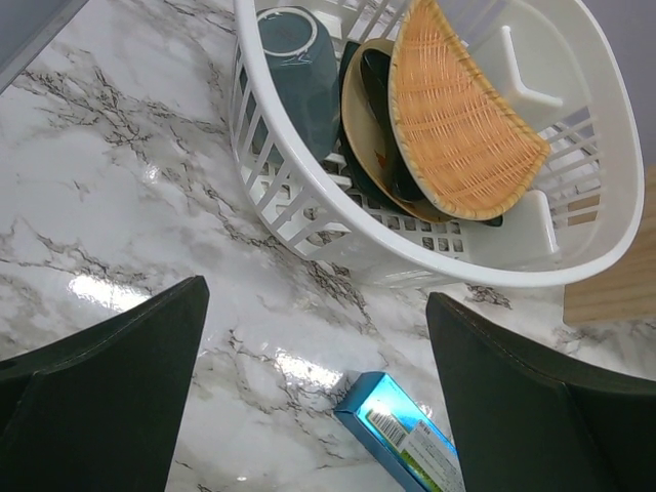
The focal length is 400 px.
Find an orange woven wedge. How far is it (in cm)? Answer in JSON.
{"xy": [475, 158], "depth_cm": 42.8}
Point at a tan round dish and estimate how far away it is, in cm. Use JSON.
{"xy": [363, 132], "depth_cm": 39.0}
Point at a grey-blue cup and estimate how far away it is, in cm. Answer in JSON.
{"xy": [297, 43], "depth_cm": 27.5}
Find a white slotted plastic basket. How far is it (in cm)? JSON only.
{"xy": [590, 179], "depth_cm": 42.5}
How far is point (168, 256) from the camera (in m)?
0.339
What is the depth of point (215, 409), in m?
0.325
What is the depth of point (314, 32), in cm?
27.7
